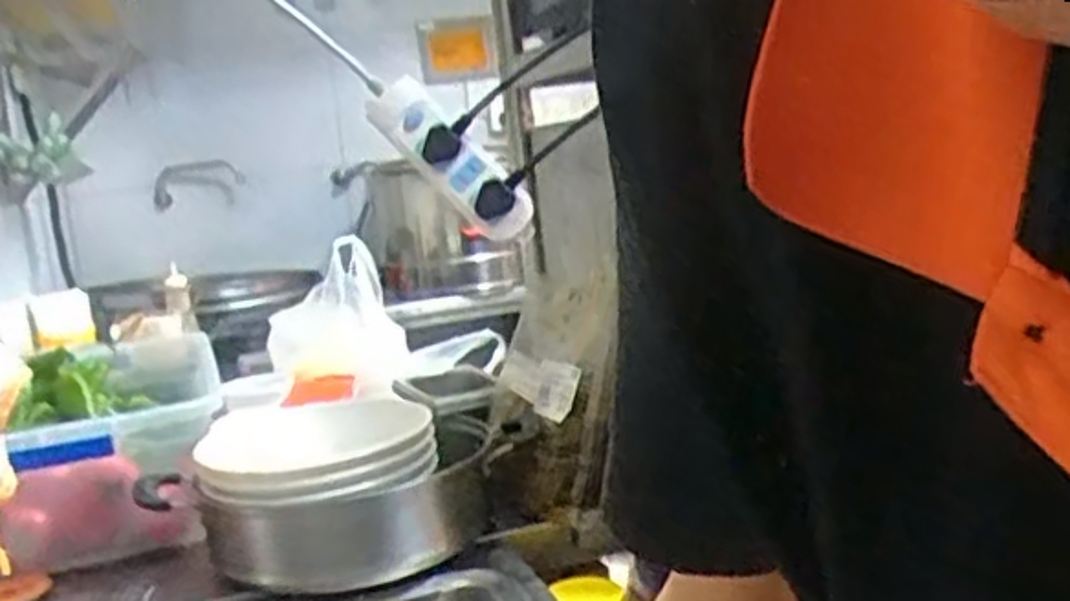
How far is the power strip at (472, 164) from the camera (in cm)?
93.2
